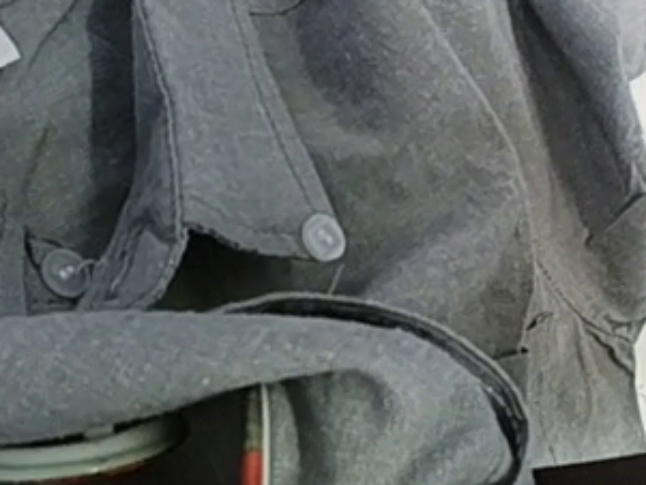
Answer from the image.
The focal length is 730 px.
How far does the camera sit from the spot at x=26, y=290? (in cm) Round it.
14 cm
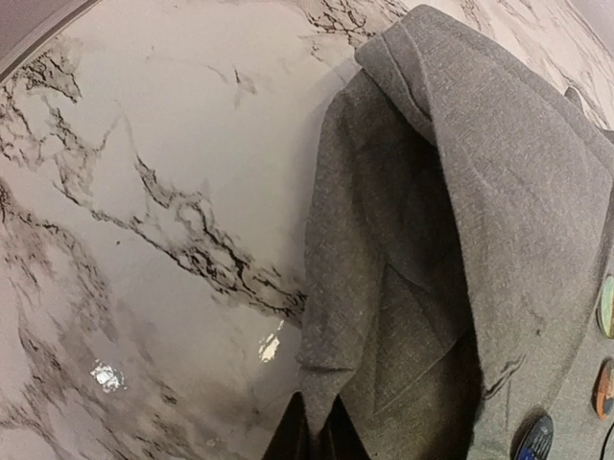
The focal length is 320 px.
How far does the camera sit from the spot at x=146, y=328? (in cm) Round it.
9 cm
